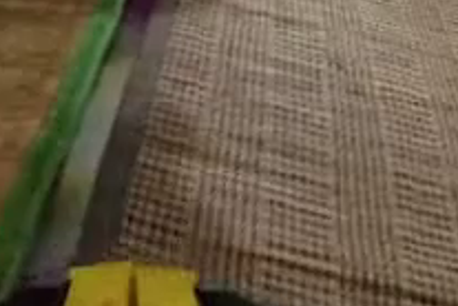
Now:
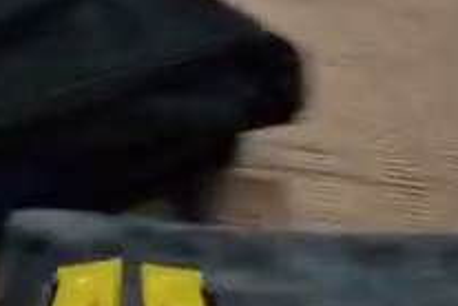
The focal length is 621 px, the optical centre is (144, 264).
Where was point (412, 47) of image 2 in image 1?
out of view
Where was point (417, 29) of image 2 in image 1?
out of view
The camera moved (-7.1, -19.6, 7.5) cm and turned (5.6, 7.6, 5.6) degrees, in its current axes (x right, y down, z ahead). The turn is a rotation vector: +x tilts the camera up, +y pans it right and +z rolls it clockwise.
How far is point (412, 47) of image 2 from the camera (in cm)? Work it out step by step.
Same point in image 1: out of view, so can't triangulate
Depth by eye ≈ 62.5 cm
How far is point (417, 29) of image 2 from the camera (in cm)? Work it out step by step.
Same point in image 1: out of view, so can't triangulate
Depth by eye ≈ 66.2 cm
